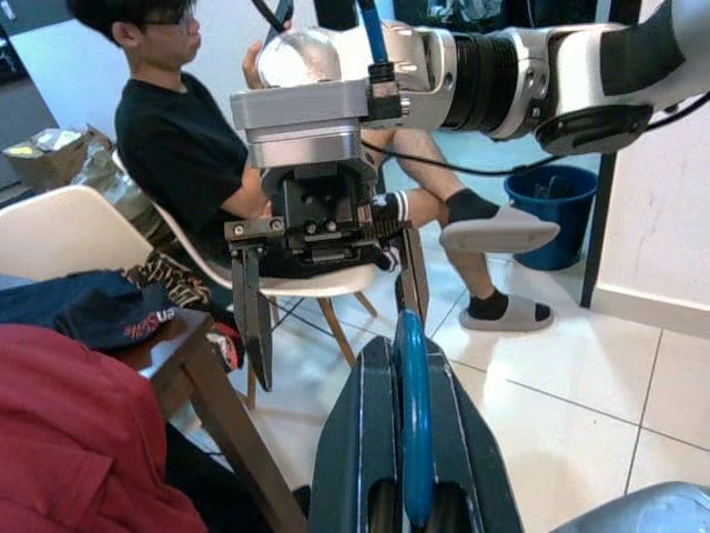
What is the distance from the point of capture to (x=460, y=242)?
105.3 cm

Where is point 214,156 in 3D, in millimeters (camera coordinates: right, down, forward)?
(-290, -225, 925)

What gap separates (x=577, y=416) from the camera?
1074mm

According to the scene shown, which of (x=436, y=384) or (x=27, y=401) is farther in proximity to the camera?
(x=27, y=401)

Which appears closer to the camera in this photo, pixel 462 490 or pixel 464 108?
pixel 462 490

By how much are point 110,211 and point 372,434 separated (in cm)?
103.4

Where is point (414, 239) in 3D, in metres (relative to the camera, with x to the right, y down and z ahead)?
(0.033, -0.015, 0.259)

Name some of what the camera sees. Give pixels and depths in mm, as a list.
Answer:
- seated person (188, 154): 904 mm

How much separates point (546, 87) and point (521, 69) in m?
0.021

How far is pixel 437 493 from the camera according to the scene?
0.068 meters

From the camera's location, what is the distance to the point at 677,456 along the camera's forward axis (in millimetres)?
983

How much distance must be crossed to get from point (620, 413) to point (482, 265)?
0.476 metres

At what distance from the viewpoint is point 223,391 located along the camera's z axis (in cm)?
56.6

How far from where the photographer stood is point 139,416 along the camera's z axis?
0.428m

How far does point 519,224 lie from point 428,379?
99.2cm

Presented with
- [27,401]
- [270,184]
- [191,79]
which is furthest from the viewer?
[191,79]

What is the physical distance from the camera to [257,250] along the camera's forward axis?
0.251m

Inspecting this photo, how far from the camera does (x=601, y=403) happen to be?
109.1 centimetres
